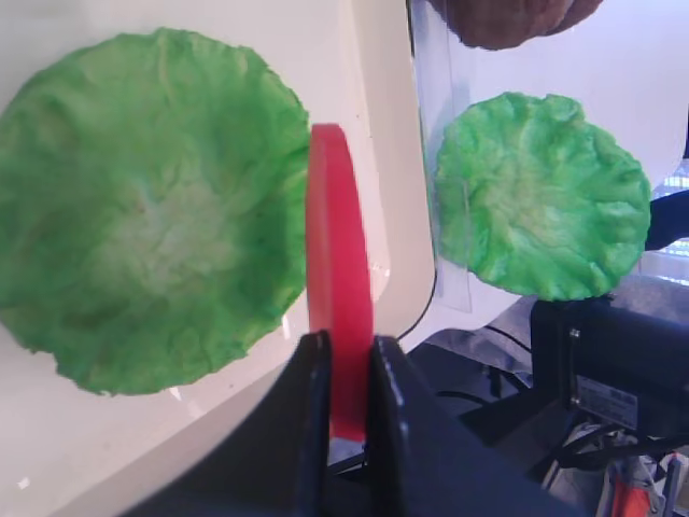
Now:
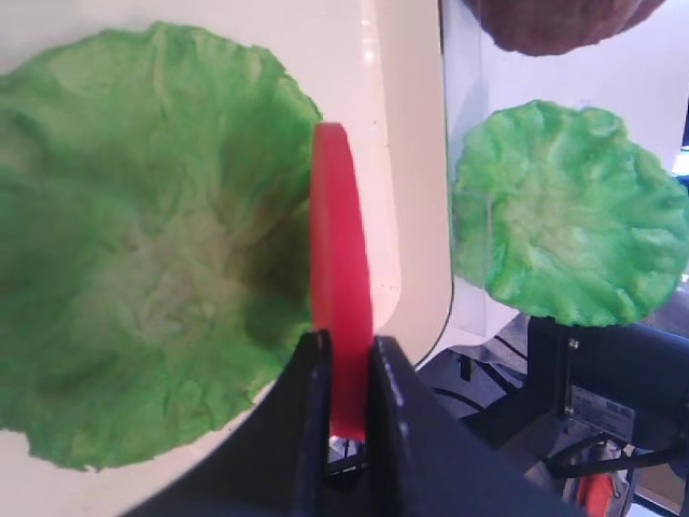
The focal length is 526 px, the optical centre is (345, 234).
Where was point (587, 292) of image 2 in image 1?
[563, 268]
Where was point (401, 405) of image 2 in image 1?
on the gripper
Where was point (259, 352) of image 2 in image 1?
[253, 308]
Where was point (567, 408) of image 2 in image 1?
[573, 399]
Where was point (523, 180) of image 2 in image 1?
[499, 166]
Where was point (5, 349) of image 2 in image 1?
[41, 286]
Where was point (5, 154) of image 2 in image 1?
[40, 129]
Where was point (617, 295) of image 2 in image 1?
[590, 268]
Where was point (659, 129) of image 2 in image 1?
[654, 127]
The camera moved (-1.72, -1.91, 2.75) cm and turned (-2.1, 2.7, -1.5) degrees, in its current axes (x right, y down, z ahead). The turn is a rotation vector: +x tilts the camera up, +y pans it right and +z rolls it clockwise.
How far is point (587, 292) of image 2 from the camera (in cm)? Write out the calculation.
Match in image 1: (563, 268)
Lens distortion: small
With the camera's turn undone = (563, 268) rotated by (2.1, -2.7, 1.5) degrees = (533, 253)
Shift in x = 533 - 587 = -54 px
Pixels from centre = 533 - 345 = 188 px
Depth = (focal length * move right - pixels from centre * move ahead) / shift = (526 * (-1.72) - 188 * 2.75) / (-54) = (-904.72 - 517) / (-54) = -1421.72 / (-54) = 26.3 cm
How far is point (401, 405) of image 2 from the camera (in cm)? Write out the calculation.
Match in image 1: it moves with the camera, so can't triangulate
Estimated depth ~ 8.5 cm
